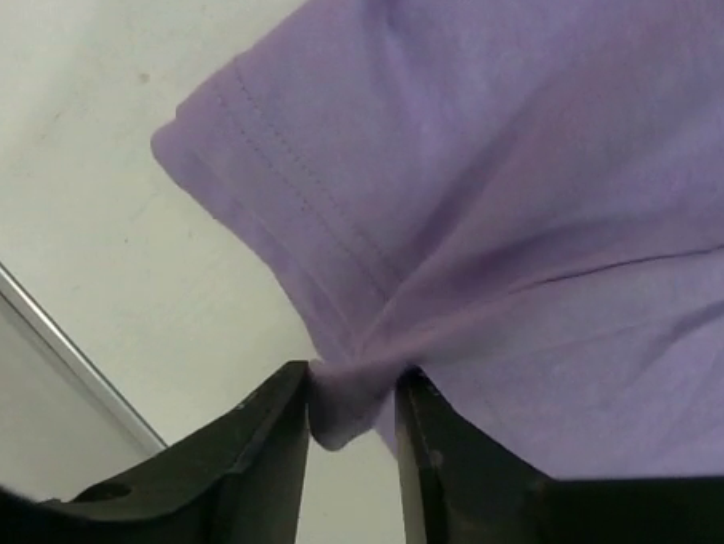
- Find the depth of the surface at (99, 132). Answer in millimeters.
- The surface at (99, 132) sits about 183 mm away.
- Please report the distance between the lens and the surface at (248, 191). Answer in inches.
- Its depth is about 6.7 in.
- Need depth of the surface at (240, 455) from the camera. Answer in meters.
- That's 0.088 m.
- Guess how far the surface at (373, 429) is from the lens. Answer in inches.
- That's 7.6 in.
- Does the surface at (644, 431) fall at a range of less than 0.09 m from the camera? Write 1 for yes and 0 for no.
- 0
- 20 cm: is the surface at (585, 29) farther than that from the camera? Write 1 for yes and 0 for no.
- 0
